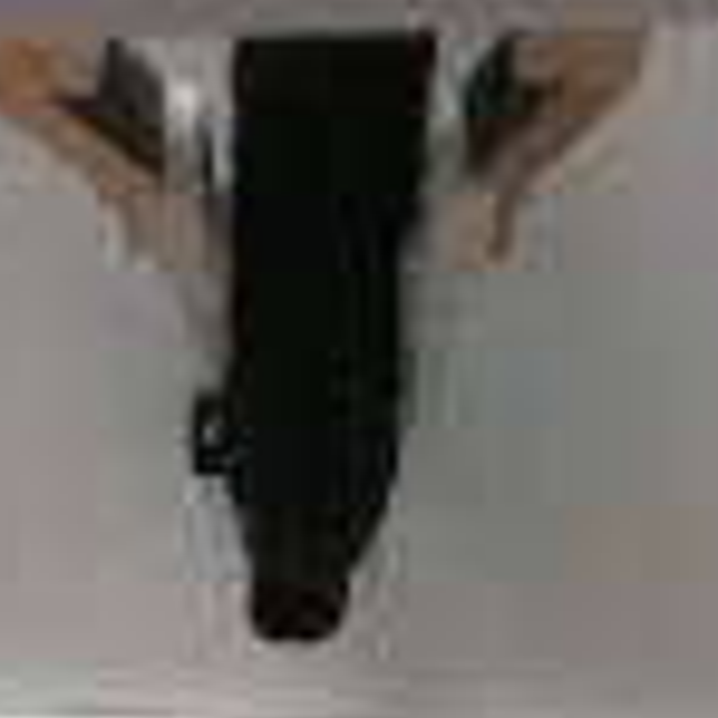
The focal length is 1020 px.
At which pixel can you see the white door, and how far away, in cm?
(625, 499), 33.0 cm

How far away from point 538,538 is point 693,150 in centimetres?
13.0

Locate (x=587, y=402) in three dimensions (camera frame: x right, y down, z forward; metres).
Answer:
(0.072, 0.014, 0.322)

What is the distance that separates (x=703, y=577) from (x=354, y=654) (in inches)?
4.59

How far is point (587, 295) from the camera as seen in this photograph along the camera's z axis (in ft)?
1.040

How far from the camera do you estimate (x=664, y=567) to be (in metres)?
0.333

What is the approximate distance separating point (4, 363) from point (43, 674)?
0.097 m

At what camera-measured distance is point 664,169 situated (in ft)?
1.035

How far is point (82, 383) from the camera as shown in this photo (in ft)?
0.995

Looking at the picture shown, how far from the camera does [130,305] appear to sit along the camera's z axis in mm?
299

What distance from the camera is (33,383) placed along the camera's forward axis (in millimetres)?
303

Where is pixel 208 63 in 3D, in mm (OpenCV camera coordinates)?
(-42, -84, 291)

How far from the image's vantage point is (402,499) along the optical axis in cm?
31.5

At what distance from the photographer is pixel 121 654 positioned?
320mm

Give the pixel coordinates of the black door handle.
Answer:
[334,373]

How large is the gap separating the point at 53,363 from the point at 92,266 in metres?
0.032
